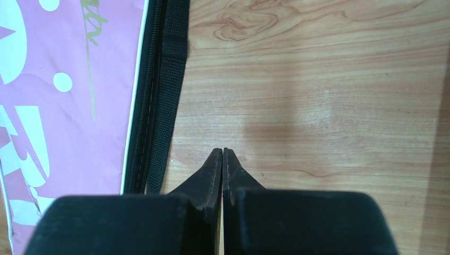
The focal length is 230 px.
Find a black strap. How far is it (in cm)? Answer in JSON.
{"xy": [174, 54], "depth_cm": 18.2}
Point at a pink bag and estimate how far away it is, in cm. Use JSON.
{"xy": [69, 40], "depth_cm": 19.9}
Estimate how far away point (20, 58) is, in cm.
22.3
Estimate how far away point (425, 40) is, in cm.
13.4
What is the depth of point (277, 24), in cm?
15.6
